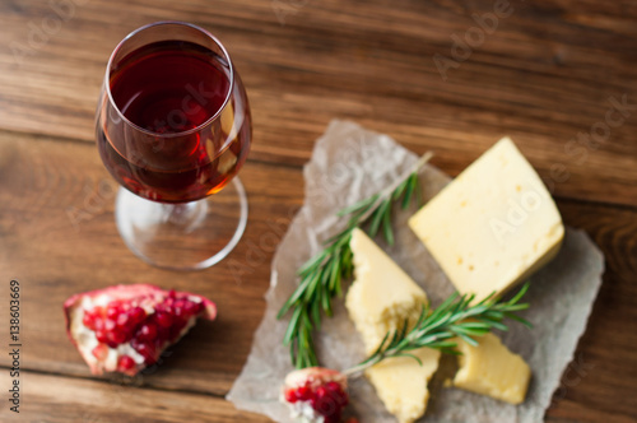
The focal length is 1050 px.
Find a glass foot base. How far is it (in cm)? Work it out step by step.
Pixel: (182, 227)
Edges: (120, 232), (246, 222)
Span in the image = sqrt((246 - 120)^2 + (232 - 222)^2) = 126 px
True span ≈ 7.1 cm
Depth = focal length * true span / span in the image = 1050 * 7.1 / 126 = 59.2 cm
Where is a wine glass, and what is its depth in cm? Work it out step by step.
Pixel: (175, 144)
Edges: (164, 22), (187, 269)
Span in the image = sqrt((187 - 164)^2 + (269 - 22)^2) = 248 px
True span ≈ 11.5 cm
Depth = focal length * true span / span in the image = 1050 * 11.5 / 248 = 48.7 cm
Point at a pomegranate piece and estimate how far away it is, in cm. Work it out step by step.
Pixel: (130, 324)
Edges: (69, 336), (215, 308)
Span in the image = sqrt((215 - 69)^2 + (336 - 308)^2) = 149 px
True span ≈ 7.9 cm
Depth = focal length * true span / span in the image = 1050 * 7.9 / 149 = 55.7 cm
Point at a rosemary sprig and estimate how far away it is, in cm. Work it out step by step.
Pixel: (340, 265)
Edges: (287, 344), (427, 153)
Span in the image = sqrt((427 - 287)^2 + (344 - 153)^2) = 237 px
True span ≈ 13.0 cm
Depth = focal length * true span / span in the image = 1050 * 13.0 / 237 = 57.6 cm
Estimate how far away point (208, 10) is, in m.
0.603
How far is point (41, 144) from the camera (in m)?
0.584
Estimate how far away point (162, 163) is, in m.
0.472
